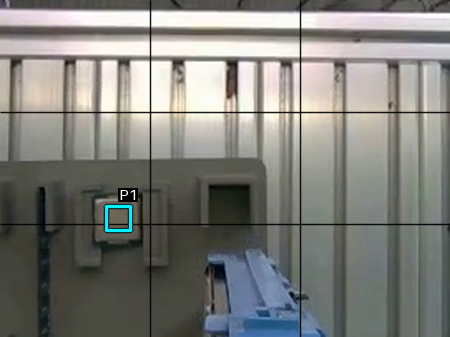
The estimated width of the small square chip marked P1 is 32 mm.
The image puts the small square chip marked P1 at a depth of 464 mm.
